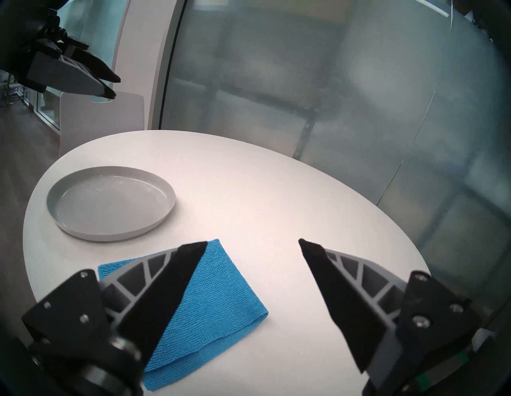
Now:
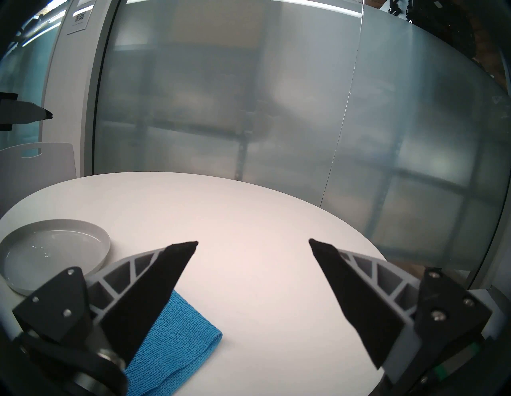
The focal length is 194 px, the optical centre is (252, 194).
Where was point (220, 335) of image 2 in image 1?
[265, 313]
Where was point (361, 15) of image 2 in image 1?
[450, 15]
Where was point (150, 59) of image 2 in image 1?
[228, 21]
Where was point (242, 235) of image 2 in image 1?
[295, 218]
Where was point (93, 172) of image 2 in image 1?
[159, 126]
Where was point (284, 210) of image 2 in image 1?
[341, 201]
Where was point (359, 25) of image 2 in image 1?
[448, 24]
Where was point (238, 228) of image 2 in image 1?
[292, 210]
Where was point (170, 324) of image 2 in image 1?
[221, 290]
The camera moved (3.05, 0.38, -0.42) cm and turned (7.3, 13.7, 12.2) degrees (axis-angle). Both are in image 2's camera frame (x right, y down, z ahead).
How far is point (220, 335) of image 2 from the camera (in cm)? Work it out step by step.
Match in image 1: (265, 313)
Lens distortion: too large to triangulate
Estimated depth: about 17.9 cm
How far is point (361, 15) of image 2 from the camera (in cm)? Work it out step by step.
Match in image 1: (450, 15)
Lens distortion: too large to triangulate
Estimated depth: about 73.2 cm
